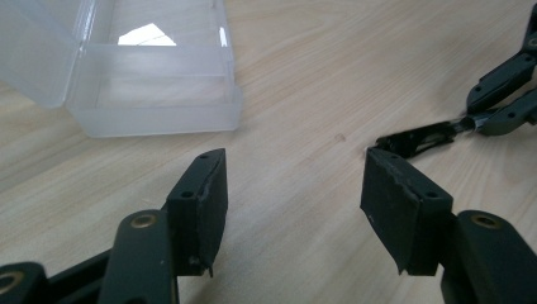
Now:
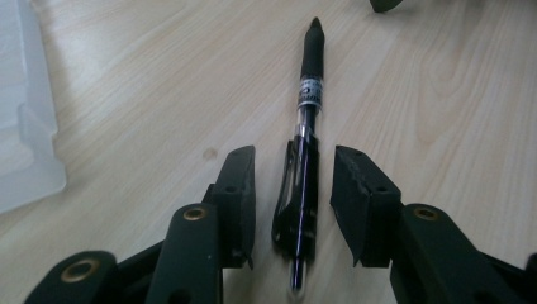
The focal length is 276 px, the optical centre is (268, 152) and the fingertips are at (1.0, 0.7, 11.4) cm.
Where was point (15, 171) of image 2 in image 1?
[203, 107]
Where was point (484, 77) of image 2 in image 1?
out of view
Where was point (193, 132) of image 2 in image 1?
[328, 118]
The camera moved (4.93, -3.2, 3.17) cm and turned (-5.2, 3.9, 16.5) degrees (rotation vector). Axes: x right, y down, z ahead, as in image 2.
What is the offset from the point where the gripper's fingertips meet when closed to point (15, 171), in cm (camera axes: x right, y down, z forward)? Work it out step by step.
Same point in image 1: (203, 107)
Lens distortion: small
With the camera's turn undone = (203, 107) rotated by (5.2, -3.9, -16.5) degrees = (168, 104)
Disparity in x = 168 - 15 = 153 px
Pixels from centre = 168 - 268 = -100 px
Depth = (focal length * move right - pixels from centre * move ahead) / disparity = (276 * 4.93 - (-100) * 3.17) / 153 = (1360.68 - (-317)) / 153 = 1677.68 / 153 = 11.0 cm
Right of the camera = (x - centre x) * depth / focal length = (15 - 268) * 11.0 / 276 = -10.1 cm
Down from the camera = (y - centre y) * depth / focal length = (171 - 152) * 11.0 / 276 = 0.8 cm
Offset = (right, down, depth) - fingertips = (-10.1, 0.8, 11.0) - (1.0, 0.7, 11.4) = (-11.1, 0.1, -0.4) cm
Between the fingers? no
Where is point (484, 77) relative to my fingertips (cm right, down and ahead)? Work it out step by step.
Same point in image 1: out of view, so can't triangulate
Depth: about 16.2 cm
Right of the camera = (x - centre x) * depth / focal length = (484 - 268) * 16.2 / 276 = 12.7 cm
Down from the camera = (y - centre y) * depth / focal length = (77 - 152) * 16.2 / 276 = -4.4 cm
Offset = (right, down, depth) - fingertips = (12.7, -4.4, 16.2) - (1.0, 0.7, 11.4) = (11.7, -5.1, 4.8) cm
Between the fingers? no
